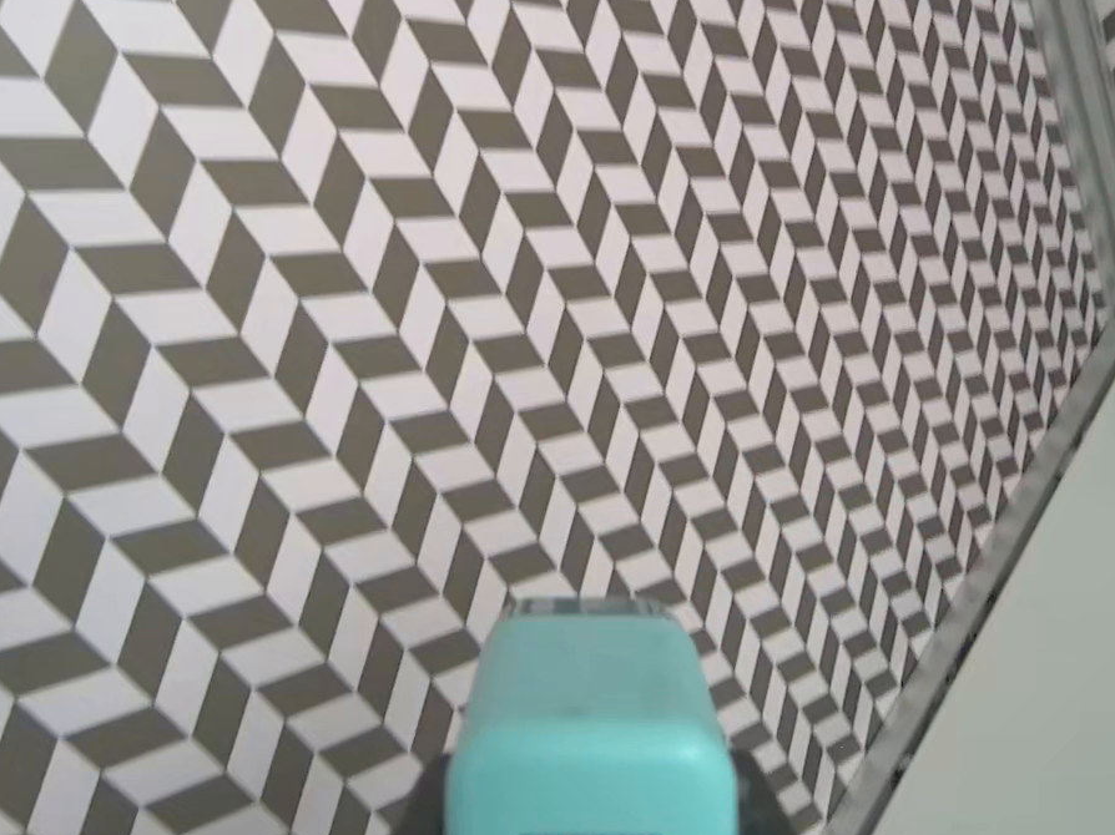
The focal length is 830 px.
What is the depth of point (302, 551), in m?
0.32
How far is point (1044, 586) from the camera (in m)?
0.58
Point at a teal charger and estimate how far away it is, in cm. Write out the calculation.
Pixel: (590, 785)
Endpoints: (445, 794), (737, 794)
Apparent span = 737 - 445 = 292 px
True span ≈ 2.6 cm
Distance from the camera = focal length * true span / apparent span = 830 * 2.6 / 292 = 7.4 cm
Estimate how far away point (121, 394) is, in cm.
28.3
